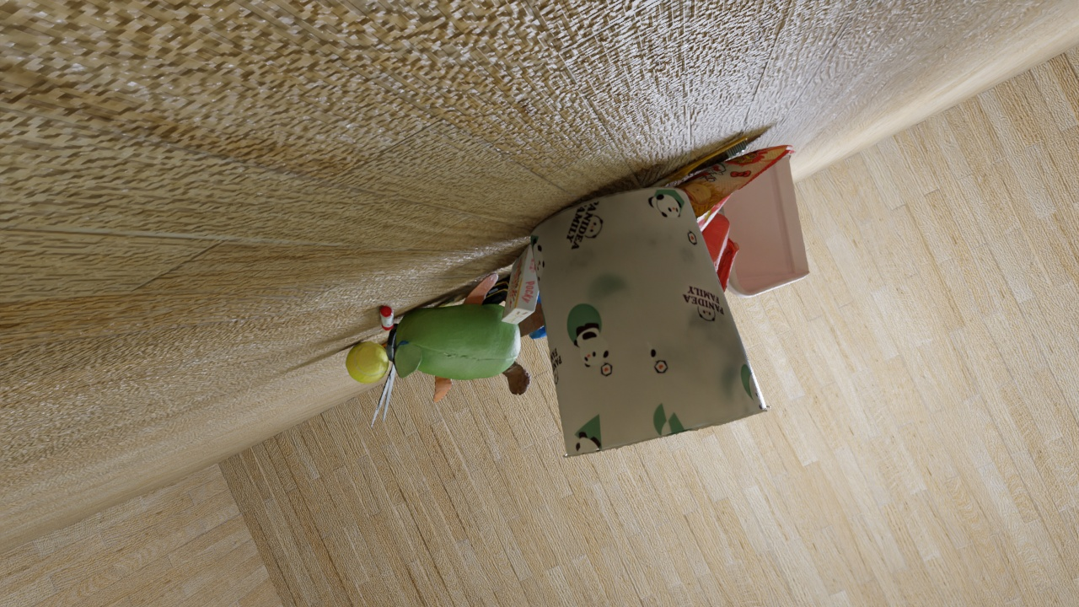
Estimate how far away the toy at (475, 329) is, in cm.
113.2
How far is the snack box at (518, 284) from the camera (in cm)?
103.3
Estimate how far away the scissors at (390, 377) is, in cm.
118.0
